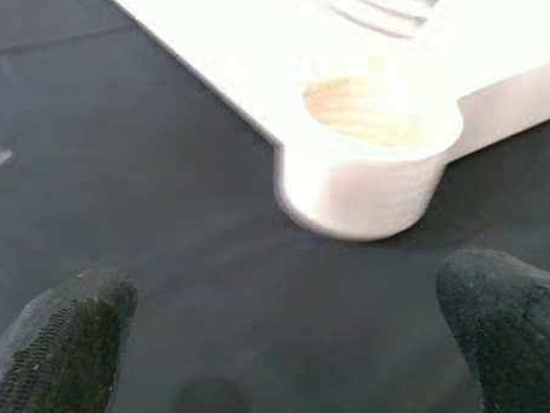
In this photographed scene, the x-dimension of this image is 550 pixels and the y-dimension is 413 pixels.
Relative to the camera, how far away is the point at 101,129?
21.4cm

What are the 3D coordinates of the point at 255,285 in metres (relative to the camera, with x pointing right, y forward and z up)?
(-0.006, 0.157, -0.026)

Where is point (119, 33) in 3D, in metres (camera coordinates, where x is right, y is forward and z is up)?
(-0.091, 0.287, 0.101)

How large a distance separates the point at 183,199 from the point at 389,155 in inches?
3.07

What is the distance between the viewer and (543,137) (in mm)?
248

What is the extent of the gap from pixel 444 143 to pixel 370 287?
5.3 cm

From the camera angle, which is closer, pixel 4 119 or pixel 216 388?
pixel 216 388

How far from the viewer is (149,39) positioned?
285 millimetres

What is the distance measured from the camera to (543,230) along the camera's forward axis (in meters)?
0.193

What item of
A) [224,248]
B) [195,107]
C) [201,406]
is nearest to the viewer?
[201,406]

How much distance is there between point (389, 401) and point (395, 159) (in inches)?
2.80

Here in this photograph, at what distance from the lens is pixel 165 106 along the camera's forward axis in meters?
0.233

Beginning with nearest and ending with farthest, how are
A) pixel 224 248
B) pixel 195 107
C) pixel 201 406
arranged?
pixel 201 406
pixel 224 248
pixel 195 107

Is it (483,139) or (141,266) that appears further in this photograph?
(483,139)

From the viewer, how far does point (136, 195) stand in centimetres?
18.3

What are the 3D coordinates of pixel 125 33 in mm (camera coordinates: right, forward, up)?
(-88, 288, 101)

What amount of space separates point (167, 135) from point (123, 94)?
0.041 metres

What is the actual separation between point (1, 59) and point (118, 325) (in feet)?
0.739

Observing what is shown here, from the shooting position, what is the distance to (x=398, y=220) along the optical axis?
0.574ft

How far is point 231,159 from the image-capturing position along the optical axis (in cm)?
20.7

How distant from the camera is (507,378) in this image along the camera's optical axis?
0.077 m

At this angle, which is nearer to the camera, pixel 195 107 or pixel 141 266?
pixel 141 266

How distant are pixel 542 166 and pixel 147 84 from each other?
0.628 feet
